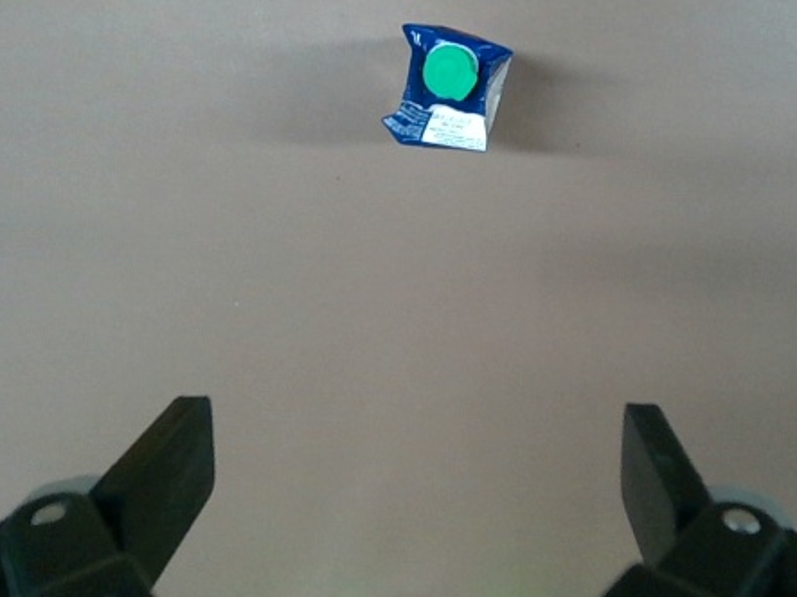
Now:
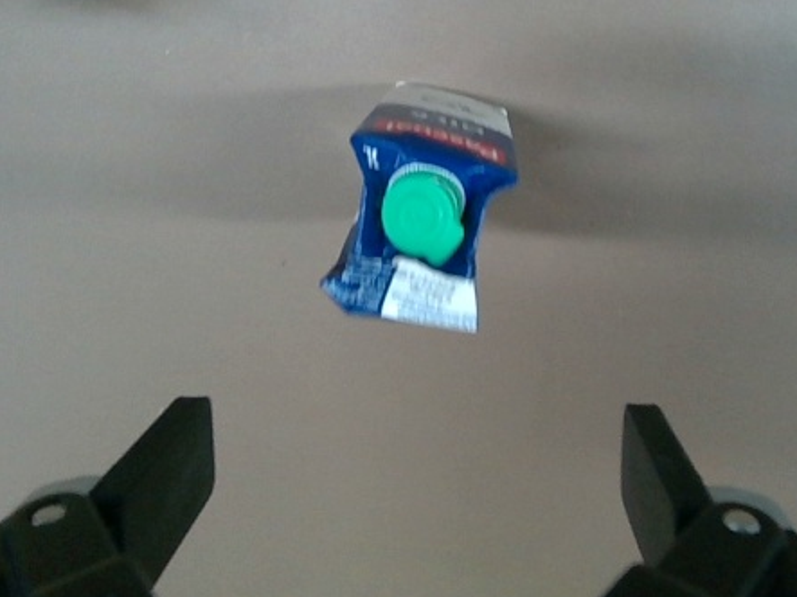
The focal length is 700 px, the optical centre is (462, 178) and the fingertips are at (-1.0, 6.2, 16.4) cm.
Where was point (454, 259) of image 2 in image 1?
[471, 96]
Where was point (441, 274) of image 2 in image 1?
[462, 113]
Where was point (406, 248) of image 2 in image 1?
[439, 94]
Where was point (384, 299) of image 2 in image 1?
[424, 131]
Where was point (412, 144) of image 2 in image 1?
[443, 32]
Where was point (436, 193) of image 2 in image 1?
[458, 56]
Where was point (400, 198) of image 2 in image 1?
[435, 62]
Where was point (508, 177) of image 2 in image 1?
[505, 53]
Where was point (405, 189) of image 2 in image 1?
[438, 57]
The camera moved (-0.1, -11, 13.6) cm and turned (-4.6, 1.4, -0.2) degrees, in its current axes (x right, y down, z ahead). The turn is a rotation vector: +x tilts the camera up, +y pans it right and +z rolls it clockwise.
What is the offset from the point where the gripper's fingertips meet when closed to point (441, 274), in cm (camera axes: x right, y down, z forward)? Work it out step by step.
Match in image 1: (462, 113)
Lens distortion: small
With the camera's turn undone = (462, 113) rotated by (4.6, -1.4, 0.2) degrees = (445, 56)
Disparity in y = 56 - 274 = -218 px
Pixels from centre = 56 - 178 = -122 px
Depth = (focal length × move down - pixels from centre × move ahead) / disparity = (700 × (-11) - (-122) × 13.6) / (-218) = (-7700 - (-1659.2)) / (-218) = -6040.8 / (-218) = 27.7 cm
Right of the camera = (x - centre x) × depth / focal length = (441 - 462) × 27.7 / 700 = -0.8 cm
Down from the camera = (y - centre y) × depth / focal length = (274 - 178) × 27.7 / 700 = 3.8 cm
From the fingertips = (right, down, depth) - fingertips = (-0.8, 3.8, 27.7) - (-1.0, 6.2, 16.4) = (0.2, -2.4, 11.3) cm
Would the fingertips close on that exact spot? no
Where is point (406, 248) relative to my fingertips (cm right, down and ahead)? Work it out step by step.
Match in image 1: (439, 94)
Lens distortion: small
With the camera's turn undone = (439, 94) rotated by (4.6, -1.4, 0.2) degrees = (422, 36)
Disparity in y = 36 - 248 = -212 px
Pixels from centre = 36 - 178 = -142 px
Depth = (focal length × move down - pixels from centre × move ahead) / disparity = (700 × (-11) - (-142) × 13.6) / (-212) = (-7700 - (-1931.2)) / (-212) = -5768.8 / (-212) = 27.2 cm
Right of the camera = (x - centre x) × depth / focal length = (406 - 462) × 27.2 / 700 = -2.2 cm
Down from the camera = (y - centre y) × depth / focal length = (248 - 178) × 27.2 / 700 = 2.7 cm
From the fingertips = (right, down, depth) - fingertips = (-2.2, 2.7, 27.2) - (-1.0, 6.2, 16.4) = (-1.2, -3.5, 10.8) cm
Would the fingertips close on that exact spot? no
